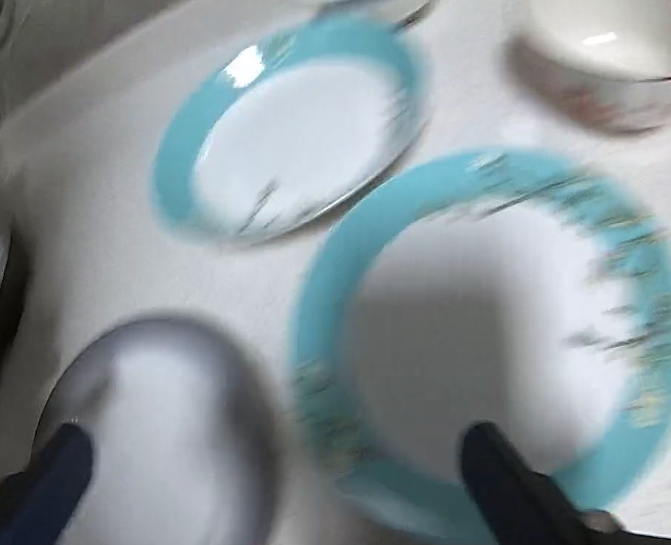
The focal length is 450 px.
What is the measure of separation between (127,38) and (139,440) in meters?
0.416

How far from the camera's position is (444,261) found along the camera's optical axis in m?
0.215

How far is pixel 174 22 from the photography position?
0.400 metres

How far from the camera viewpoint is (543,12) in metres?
0.205

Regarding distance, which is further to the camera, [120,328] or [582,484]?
[120,328]

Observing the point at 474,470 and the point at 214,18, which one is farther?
the point at 214,18

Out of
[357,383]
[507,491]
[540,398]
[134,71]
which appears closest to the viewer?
[507,491]

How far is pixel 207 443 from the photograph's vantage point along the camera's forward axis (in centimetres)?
21.6

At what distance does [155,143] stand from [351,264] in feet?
0.822

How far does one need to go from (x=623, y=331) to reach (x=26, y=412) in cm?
39.5

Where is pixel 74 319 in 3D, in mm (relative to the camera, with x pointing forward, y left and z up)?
(308, 202, -35)

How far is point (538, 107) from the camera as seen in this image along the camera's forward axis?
0.767ft

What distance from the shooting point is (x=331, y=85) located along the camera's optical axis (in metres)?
0.310

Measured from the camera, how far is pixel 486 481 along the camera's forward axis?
0.094 metres

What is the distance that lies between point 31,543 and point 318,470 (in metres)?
0.143

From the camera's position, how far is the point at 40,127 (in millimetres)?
508

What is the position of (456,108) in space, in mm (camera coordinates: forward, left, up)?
(256, -75, 99)

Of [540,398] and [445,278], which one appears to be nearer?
[540,398]

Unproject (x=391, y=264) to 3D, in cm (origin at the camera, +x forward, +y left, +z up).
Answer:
(22.5, -2.8, 0.4)

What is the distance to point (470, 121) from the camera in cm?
24.8

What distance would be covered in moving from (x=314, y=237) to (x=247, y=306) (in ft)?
0.174

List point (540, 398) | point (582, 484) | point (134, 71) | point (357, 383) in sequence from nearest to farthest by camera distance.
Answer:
point (582, 484), point (540, 398), point (357, 383), point (134, 71)

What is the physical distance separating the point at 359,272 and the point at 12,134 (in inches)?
23.35
